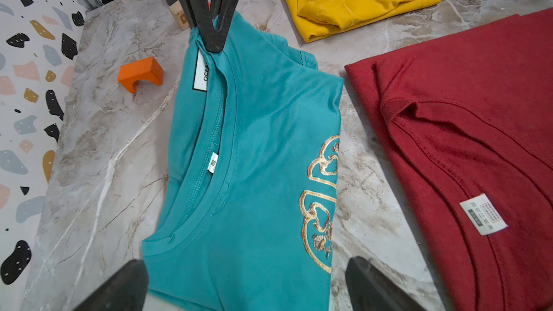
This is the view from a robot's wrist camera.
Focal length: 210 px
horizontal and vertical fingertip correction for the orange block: left 156 mm / up 41 mm
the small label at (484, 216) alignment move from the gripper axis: right 184 mm / down 31 mm
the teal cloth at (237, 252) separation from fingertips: 109 mm
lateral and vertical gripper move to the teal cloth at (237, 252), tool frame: left 10 mm / down 82 mm
